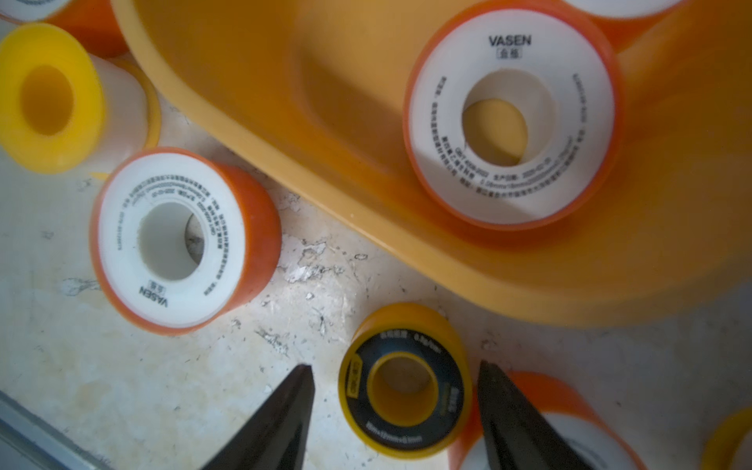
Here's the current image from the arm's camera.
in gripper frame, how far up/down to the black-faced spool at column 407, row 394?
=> 0.026 m down.
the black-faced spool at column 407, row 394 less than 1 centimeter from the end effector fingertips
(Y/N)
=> N.
